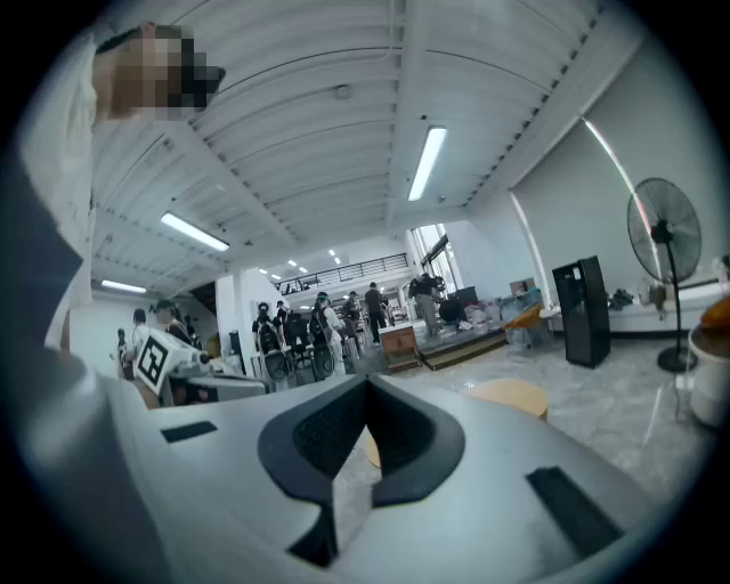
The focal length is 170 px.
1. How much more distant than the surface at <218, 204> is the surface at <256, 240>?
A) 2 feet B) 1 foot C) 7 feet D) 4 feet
D) 4 feet
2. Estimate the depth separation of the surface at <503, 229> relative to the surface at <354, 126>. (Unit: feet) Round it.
4 feet
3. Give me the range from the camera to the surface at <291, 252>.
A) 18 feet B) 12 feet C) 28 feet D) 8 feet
B) 12 feet
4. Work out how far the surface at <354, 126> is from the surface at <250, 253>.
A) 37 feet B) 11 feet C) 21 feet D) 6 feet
B) 11 feet
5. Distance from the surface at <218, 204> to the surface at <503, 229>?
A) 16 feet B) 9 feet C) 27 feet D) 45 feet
A) 16 feet
